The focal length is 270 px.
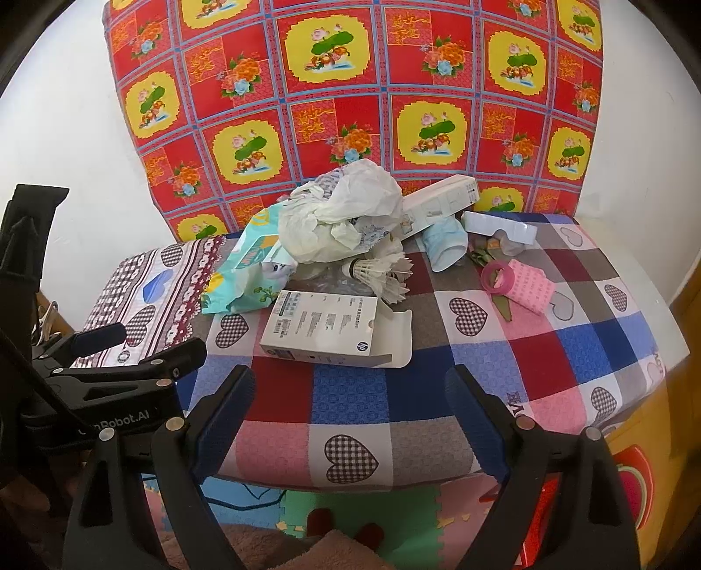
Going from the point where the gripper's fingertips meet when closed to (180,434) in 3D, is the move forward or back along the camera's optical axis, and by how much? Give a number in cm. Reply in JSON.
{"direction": "back", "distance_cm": 6.6}

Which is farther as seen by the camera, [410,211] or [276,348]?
[410,211]

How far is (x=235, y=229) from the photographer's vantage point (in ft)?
1.573

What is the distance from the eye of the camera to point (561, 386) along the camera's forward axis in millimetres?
217

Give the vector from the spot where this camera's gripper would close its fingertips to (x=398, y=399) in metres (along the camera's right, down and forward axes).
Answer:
(0.044, 0.064, 0.114)

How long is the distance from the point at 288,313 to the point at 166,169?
358 mm

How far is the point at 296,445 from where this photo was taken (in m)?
0.218

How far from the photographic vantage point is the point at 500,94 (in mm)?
286

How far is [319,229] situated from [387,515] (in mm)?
916

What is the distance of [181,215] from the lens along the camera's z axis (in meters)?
0.435

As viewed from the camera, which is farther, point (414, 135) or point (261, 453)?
point (414, 135)

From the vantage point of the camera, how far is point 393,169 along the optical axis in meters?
0.402

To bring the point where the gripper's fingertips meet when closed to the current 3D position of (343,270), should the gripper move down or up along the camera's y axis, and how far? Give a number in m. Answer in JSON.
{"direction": "up", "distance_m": 0.066}

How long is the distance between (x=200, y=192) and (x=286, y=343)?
340 millimetres

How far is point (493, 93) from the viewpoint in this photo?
0.287m

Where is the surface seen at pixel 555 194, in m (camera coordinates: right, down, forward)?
(0.417, -0.205, 0.406)

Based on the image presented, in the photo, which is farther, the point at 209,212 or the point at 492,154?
the point at 209,212

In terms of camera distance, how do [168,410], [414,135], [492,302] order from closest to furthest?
[168,410] → [492,302] → [414,135]

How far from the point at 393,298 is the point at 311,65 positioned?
0.342 metres

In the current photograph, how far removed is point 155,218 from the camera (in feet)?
1.423

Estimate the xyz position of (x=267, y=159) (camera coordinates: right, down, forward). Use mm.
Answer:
(-133, -215, 379)

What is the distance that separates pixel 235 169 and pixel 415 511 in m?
1.069

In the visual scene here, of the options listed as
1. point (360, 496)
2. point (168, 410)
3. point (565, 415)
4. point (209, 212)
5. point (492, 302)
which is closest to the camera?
point (168, 410)

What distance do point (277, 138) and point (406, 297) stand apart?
30.3cm

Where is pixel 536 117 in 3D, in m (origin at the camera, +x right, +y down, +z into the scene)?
(0.314, -0.300, 0.302)

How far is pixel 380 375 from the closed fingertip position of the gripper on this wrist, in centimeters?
14.5

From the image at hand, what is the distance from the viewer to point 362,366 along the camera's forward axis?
0.884 ft
